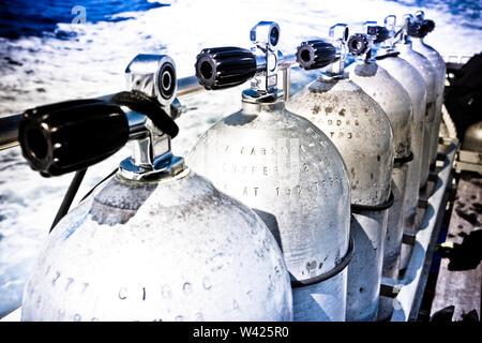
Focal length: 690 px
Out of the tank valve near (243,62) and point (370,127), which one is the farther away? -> Point (370,127)
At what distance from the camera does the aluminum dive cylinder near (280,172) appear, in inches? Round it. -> 27 in
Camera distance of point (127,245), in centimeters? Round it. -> 52 cm
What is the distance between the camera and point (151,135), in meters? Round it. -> 0.55 m
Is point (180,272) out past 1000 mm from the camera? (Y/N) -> N
